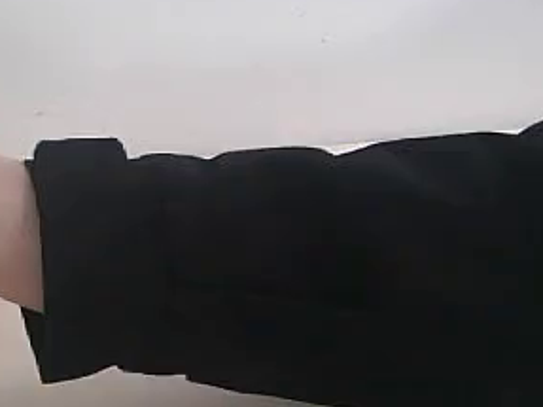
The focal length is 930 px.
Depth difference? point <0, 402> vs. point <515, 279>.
124mm
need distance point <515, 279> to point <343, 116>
396mm
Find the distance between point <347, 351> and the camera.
334mm
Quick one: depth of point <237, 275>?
326mm
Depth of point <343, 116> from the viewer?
716mm
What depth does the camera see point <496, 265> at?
331mm
